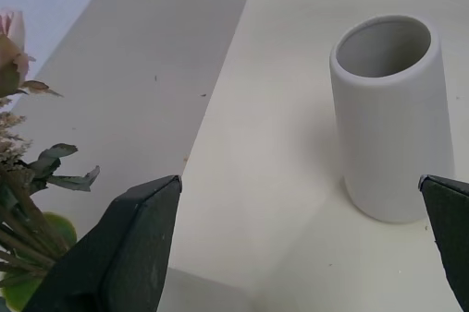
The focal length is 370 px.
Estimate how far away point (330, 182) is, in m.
0.321
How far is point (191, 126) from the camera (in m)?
0.431
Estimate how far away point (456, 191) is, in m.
0.085
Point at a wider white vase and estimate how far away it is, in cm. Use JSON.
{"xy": [392, 114], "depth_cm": 19.0}
